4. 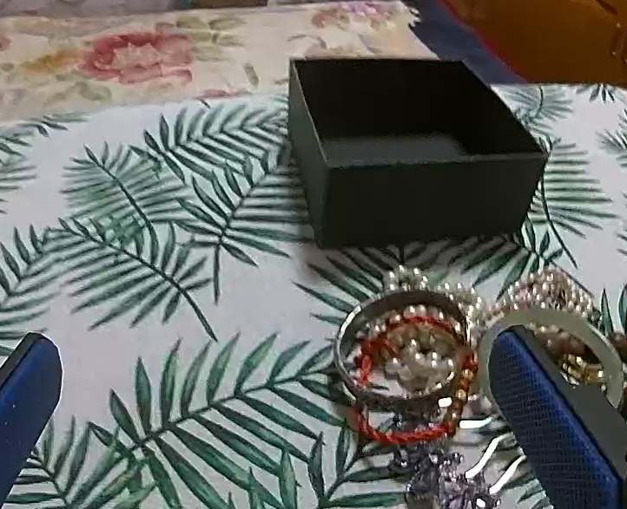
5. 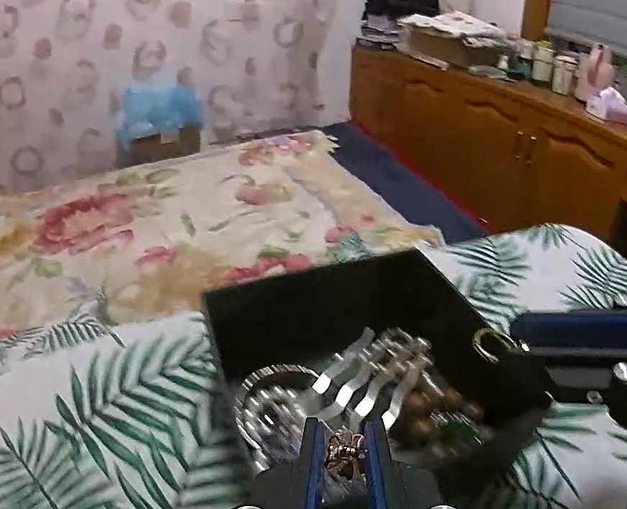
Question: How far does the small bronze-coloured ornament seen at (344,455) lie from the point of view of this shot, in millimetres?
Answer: 122

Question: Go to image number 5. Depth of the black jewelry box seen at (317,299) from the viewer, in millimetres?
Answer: 243

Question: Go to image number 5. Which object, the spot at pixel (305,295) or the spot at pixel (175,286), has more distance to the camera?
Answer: spot at pixel (175,286)

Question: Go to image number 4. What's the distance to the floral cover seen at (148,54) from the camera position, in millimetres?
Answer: 1135

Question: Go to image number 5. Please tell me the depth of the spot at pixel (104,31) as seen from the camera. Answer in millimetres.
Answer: 1573

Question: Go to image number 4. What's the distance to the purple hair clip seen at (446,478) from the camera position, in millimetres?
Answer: 188

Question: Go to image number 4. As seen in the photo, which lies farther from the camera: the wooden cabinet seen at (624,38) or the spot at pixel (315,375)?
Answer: wooden cabinet seen at (624,38)

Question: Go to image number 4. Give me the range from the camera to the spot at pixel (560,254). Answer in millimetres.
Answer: 298

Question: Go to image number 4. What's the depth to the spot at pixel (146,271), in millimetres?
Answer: 270

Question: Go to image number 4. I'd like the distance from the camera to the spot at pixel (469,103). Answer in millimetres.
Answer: 350

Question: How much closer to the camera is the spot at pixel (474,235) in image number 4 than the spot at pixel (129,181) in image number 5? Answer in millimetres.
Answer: 861

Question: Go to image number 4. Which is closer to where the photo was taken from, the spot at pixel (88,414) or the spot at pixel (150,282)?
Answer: spot at pixel (88,414)

